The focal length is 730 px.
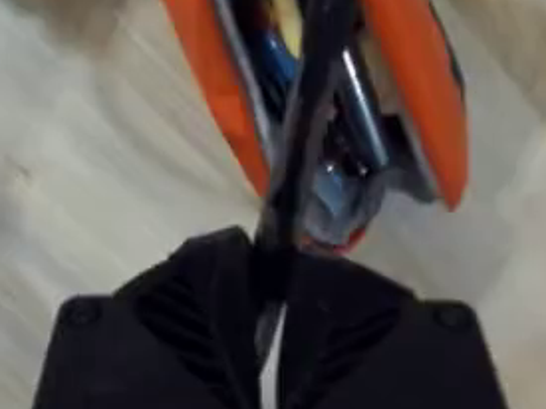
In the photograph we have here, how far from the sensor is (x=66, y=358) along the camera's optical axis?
0.15 metres

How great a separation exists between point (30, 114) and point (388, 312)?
0.818 ft

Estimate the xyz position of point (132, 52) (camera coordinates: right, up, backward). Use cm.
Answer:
(-6.7, 7.2, -34.3)

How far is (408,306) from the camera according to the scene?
0.552 feet

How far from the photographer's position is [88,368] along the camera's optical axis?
0.488 feet

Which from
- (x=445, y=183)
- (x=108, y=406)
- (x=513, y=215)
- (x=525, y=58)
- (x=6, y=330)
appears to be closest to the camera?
(x=108, y=406)

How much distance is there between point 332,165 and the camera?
12.51 inches

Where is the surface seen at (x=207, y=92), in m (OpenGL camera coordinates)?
(-0.024, 0.042, -0.269)

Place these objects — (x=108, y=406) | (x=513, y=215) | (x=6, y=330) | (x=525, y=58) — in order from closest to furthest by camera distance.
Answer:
(x=108, y=406)
(x=525, y=58)
(x=513, y=215)
(x=6, y=330)

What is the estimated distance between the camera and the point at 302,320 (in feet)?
0.56

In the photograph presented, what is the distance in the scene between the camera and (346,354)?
0.16 metres

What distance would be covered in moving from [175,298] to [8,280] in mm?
259

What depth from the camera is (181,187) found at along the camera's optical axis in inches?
14.60

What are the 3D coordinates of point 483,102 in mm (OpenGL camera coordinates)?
(100, 49, -347)

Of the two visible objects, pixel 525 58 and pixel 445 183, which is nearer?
pixel 445 183

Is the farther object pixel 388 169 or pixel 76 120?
pixel 76 120

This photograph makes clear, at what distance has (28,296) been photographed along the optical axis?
15.77 inches

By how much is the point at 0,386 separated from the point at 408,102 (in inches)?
12.09

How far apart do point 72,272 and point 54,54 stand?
11.9 cm

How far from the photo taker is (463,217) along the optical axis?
1.219 ft

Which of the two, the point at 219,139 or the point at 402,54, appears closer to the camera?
the point at 402,54

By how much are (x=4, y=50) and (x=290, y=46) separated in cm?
14.4

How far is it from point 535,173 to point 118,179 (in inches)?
8.21
